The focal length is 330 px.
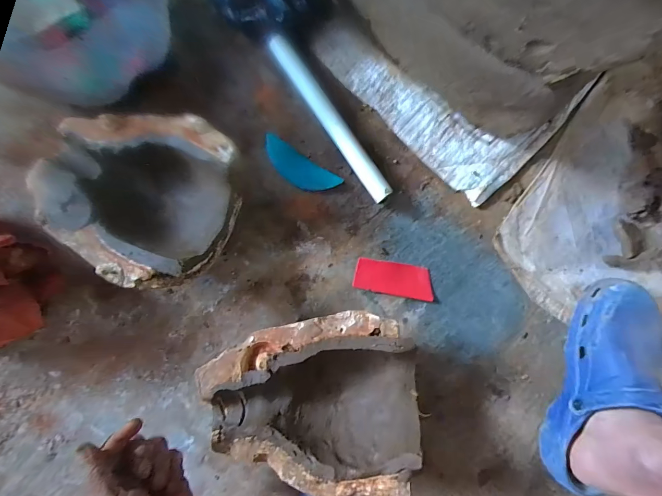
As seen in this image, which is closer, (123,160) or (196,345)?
(123,160)

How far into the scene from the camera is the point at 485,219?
472 millimetres

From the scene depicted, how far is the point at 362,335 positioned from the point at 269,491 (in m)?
0.256

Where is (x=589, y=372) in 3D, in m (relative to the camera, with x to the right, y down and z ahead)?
(0.321, 0.155, 0.414)

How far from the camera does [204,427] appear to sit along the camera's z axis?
1.434 ft

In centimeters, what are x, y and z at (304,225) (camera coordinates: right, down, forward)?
(-3.6, -3.0, 45.4)

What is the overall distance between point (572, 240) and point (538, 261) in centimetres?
5.8

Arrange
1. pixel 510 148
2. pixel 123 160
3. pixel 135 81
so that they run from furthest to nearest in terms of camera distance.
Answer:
pixel 510 148 > pixel 135 81 > pixel 123 160

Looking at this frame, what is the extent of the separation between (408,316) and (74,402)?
0.441 metres

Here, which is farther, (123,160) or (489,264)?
(489,264)

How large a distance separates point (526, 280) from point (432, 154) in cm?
21.9

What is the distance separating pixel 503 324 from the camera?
1.509 feet

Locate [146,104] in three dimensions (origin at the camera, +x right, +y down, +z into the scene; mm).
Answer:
(-245, -189, 441)

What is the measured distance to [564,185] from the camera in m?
0.480

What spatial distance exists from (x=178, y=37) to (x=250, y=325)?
1.334ft

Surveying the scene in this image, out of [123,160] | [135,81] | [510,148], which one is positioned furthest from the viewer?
[510,148]

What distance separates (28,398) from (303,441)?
1.130ft

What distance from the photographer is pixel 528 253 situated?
0.470 m

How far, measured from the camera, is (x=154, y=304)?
1.430 ft

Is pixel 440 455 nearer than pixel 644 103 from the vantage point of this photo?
Yes

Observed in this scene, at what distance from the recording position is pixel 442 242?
467mm

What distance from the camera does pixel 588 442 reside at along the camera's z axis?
0.395 metres

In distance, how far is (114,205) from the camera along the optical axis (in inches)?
14.91
